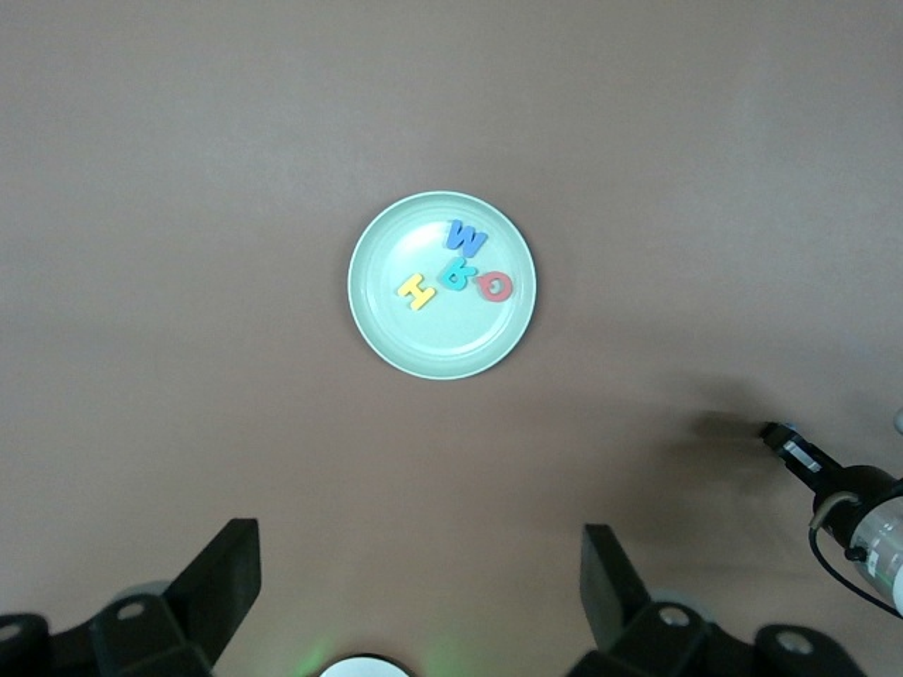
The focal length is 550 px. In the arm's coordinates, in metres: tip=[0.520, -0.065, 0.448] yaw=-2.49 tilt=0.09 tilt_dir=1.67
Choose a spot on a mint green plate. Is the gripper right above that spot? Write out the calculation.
Mint green plate: at (459, 334)
Going straight down, the gripper lands at: (466, 333)
Gap right in the image ≈ -0.009 m
Gap up in the image ≈ -0.002 m
Image right, in the arm's axes = (cos(yaw), sin(yaw)) = (cos(-2.49), sin(-2.49)) = (-0.795, -0.606)
Image up, in the arm's axes = (-sin(yaw), cos(yaw)) = (0.606, -0.795)
Move = gap right · image right + gap up · image up = -0.009 · (-0.795, -0.606) + (-0.002) · (0.606, -0.795) = (0.006, 0.007) m
Target = tip + move = (0.520, -0.065) + (0.006, 0.007) = (0.526, -0.058) m
Distance to move = √(0.006² + 0.007²) = 0.009 m
Lined up (within 0.02 m)? 0.009 < 0.02, so yes
